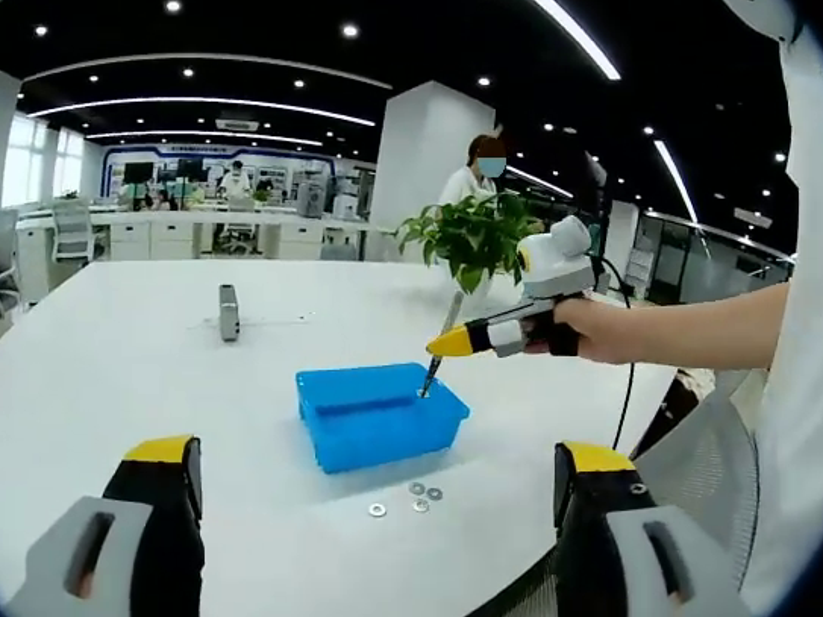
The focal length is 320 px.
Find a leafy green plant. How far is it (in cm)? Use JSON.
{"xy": [476, 235], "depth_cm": 72.3}
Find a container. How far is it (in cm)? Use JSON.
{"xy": [366, 417], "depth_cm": 36.0}
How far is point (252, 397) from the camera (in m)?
0.363
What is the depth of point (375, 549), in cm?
19.1
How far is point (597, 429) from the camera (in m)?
0.356
